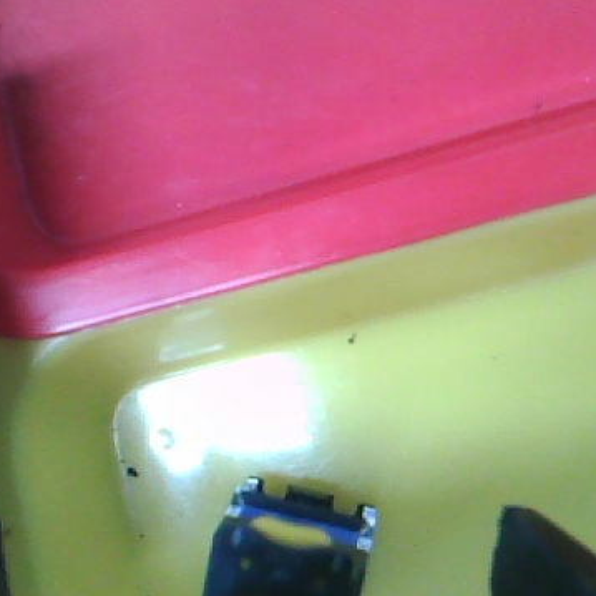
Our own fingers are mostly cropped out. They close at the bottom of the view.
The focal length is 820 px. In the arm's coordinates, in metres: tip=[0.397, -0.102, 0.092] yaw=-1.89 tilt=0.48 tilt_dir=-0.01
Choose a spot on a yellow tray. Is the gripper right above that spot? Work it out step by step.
Yellow tray: at (573, 362)
Spot straight below the gripper: (304, 534)
Error right in the image ≈ 0.059 m
Error up in the image ≈ 0.034 m
Image right, in the arm's axes = (cos(yaw), sin(yaw)) = (cos(-1.89), sin(-1.89)) = (-0.314, -0.949)
Image up, in the arm's axes = (-sin(yaw), cos(yaw)) = (0.949, -0.314)
Move = error right × image right + error up × image up = 0.059 × (-0.314, -0.949) + 0.034 × (0.949, -0.314) = (0.014, -0.067) m
New position = tip + move = (0.397, -0.102) + (0.014, -0.067) = (0.411, -0.169) m
Length of the move = √(0.014² + (-0.067)²) = 0.068 m
Lined up (within 0.02 m)? 0.068 ≥ 0.02, so no
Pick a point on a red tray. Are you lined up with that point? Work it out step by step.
Red tray: at (133, 143)
Spot straight below the gripper: (304, 534)
Error right in the image ≈ -0.042 m
Error up in the image ≈ 0.091 m
Image right, in the arm's axes = (cos(yaw), sin(yaw)) = (cos(-1.89), sin(-1.89)) = (-0.314, -0.949)
Image up, in the arm's axes = (-sin(yaw), cos(yaw)) = (0.949, -0.314)
Move = error right × image right + error up × image up = -0.042 × (-0.314, -0.949) + 0.091 × (0.949, -0.314) = (0.100, 0.011) m
New position = tip + move = (0.397, -0.102) + (0.100, 0.011) = (0.497, -0.091) m
Length of the move = √(0.100² + 0.011²) = 0.101 m
Lined up (within 0.02 m)? 0.101 ≥ 0.02, so no
